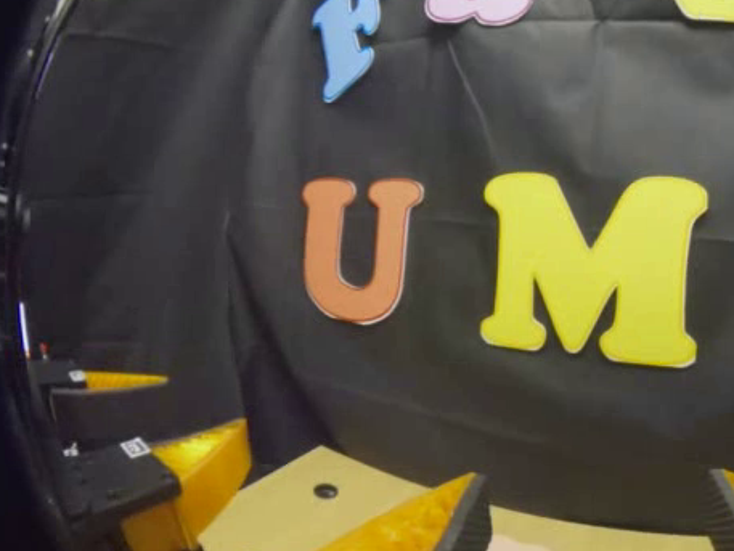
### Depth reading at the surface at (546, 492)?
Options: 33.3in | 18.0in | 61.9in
33.3in

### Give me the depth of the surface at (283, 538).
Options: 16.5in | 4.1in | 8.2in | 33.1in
33.1in

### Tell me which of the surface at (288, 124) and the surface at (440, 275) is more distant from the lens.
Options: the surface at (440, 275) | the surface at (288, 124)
the surface at (288, 124)

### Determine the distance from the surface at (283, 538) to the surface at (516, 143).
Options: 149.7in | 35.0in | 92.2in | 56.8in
35.0in

